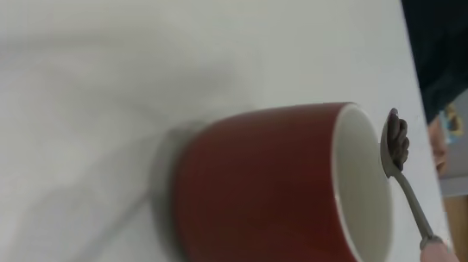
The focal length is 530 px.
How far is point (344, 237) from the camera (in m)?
0.211
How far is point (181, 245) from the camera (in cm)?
26.0
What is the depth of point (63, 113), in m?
0.212
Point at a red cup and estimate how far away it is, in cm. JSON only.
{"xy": [281, 196], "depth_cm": 21.8}
